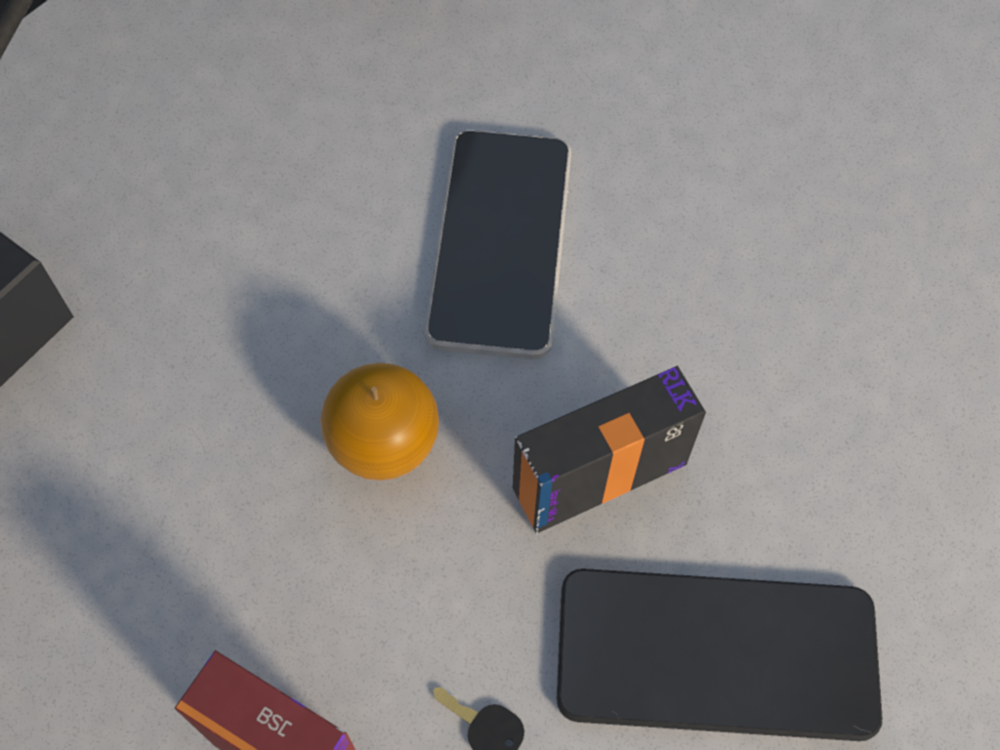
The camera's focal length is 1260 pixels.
the box at (605, 448)–the phone at (719, 655) distance: 117 millimeters
nearer of the box at (605, 448) and point (713, 222): the box at (605, 448)
depth of the phone at (719, 655): 612 millimeters
viewer distance to the key at (486, 724): 601 millimeters
